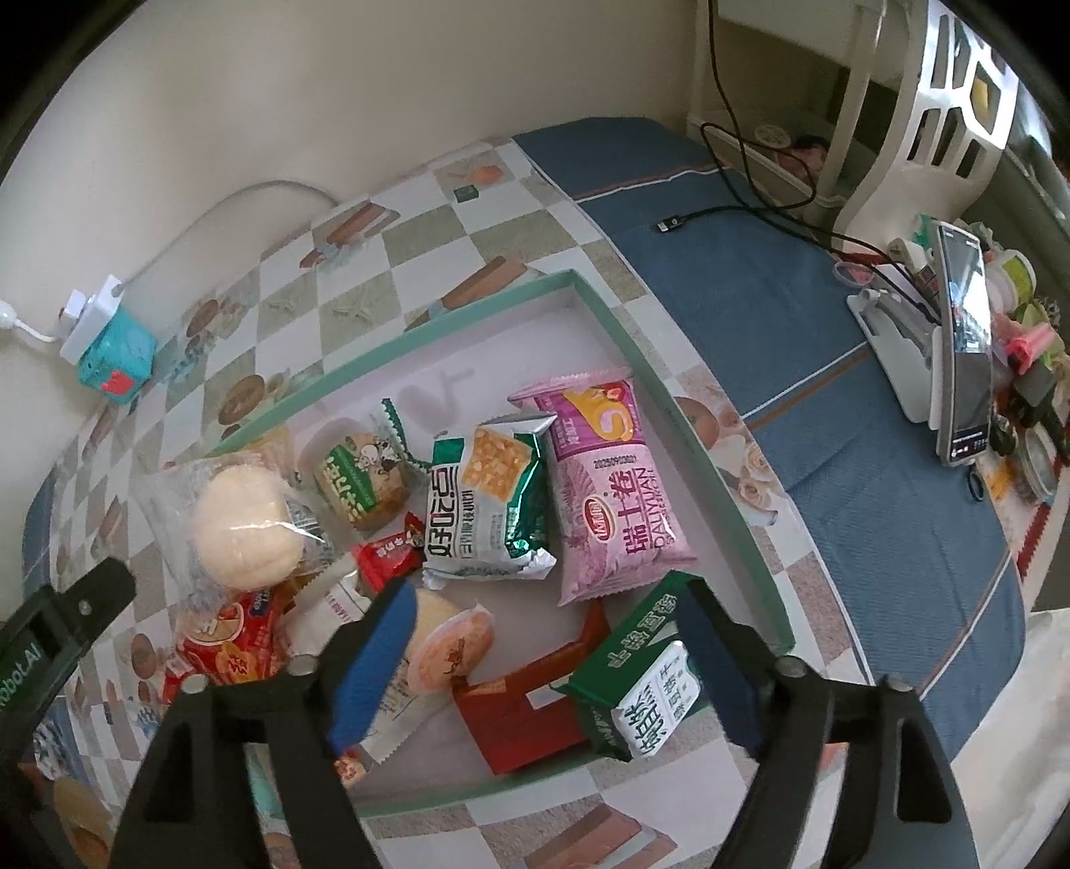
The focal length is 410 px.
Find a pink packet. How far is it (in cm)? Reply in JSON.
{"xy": [609, 482], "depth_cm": 16.4}
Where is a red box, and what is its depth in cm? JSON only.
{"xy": [522, 716], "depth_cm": 14.6}
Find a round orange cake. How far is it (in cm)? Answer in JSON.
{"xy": [449, 642], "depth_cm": 15.3}
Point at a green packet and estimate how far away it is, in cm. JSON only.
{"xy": [636, 689], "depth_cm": 11.3}
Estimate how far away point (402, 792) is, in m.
0.16
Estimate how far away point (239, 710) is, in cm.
5.3
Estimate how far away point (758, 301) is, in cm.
23.6
